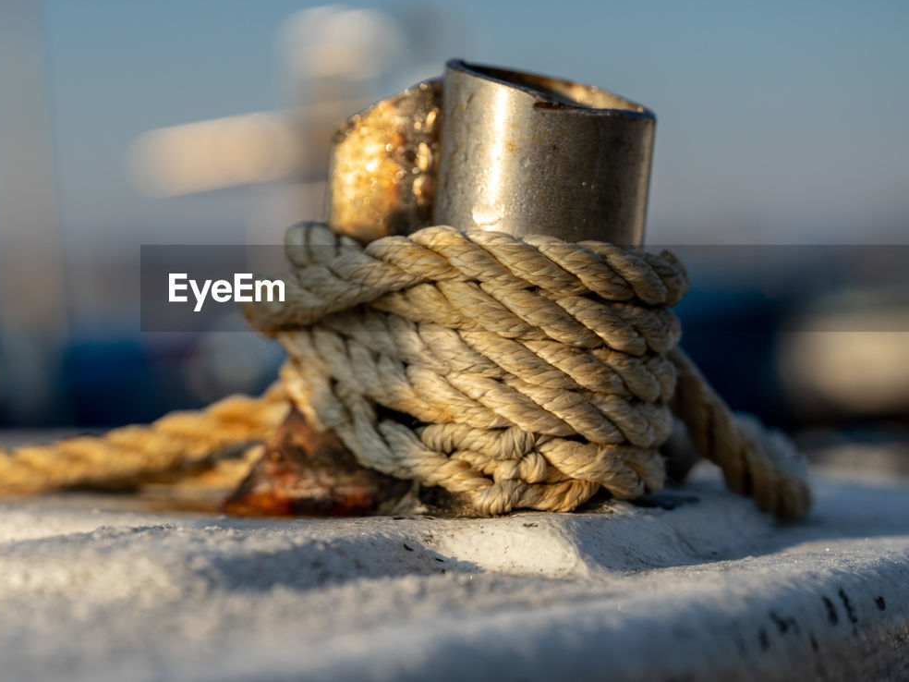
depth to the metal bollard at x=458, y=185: 18 inches
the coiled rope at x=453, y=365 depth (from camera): 17 inches
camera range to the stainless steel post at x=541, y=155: 18 inches
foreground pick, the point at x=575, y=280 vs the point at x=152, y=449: the point at x=575, y=280
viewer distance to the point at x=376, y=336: 18 inches
